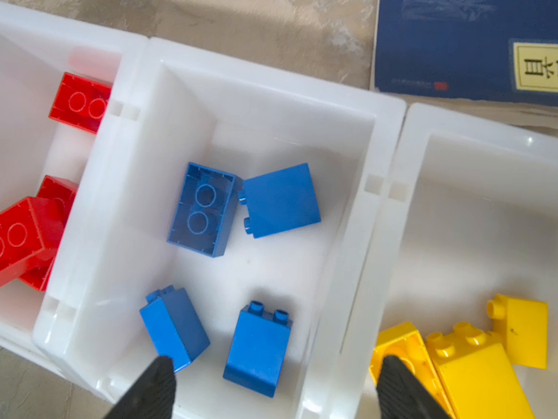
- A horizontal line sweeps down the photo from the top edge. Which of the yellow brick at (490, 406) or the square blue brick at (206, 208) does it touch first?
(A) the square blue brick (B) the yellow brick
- (A)
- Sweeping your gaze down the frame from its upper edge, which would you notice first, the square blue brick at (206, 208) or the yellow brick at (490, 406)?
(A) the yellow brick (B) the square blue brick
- (B)
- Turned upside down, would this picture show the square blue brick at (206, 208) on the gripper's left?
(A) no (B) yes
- (A)
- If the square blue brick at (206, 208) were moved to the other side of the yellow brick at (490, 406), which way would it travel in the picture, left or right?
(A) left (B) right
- (B)
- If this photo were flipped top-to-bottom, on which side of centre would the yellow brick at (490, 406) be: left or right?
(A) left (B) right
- (B)
